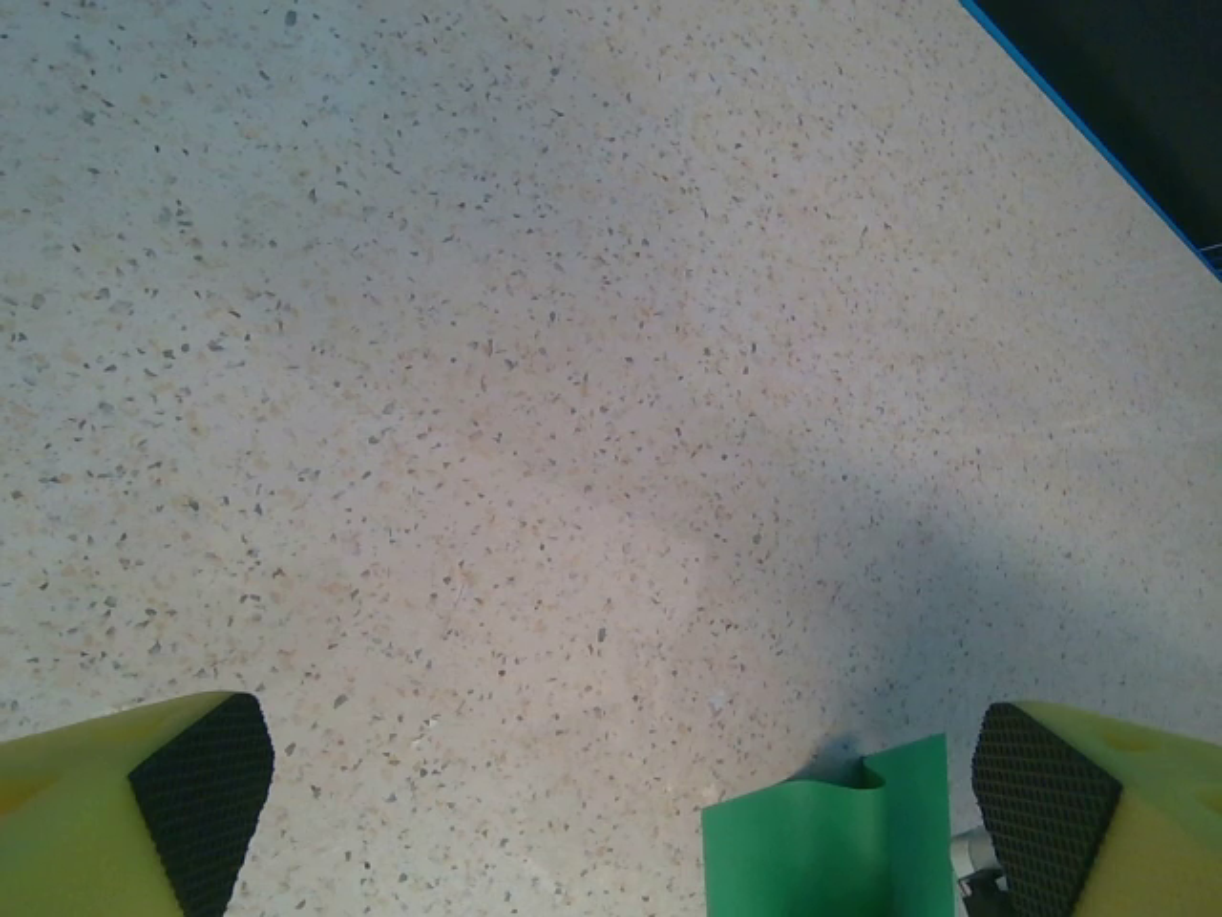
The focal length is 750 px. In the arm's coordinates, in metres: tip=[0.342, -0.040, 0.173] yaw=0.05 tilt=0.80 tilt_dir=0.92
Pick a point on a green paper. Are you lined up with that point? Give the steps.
Green paper: at (812, 849)
Where the gripper would land if lowered straight down: (332, 612)
Offset right in the picture ≈ 0.204 m
Offset up in the picture ≈ -0.112 m
Picture right, in the arm's axes = (cos(yaw), sin(yaw)) = (cos(0.05), sin(0.05)) = (0.999, 0.050)
Picture up, in the arm's axes = (-sin(yaw), cos(yaw)) = (-0.050, 0.999)
Move = offset right × picture right + offset up × picture up = 0.204 × (0.999, 0.050) + (-0.112) × (-0.050, 0.999) = (0.209, -0.102) m
Target = tip + move = (0.342, -0.040) + (0.209, -0.102) = (0.551, -0.142) m
Length of the move = √(0.209² + (-0.102)²) = 0.233 m
Lined up (within 0.02 m)? 0.233 ≥ 0.02, so no
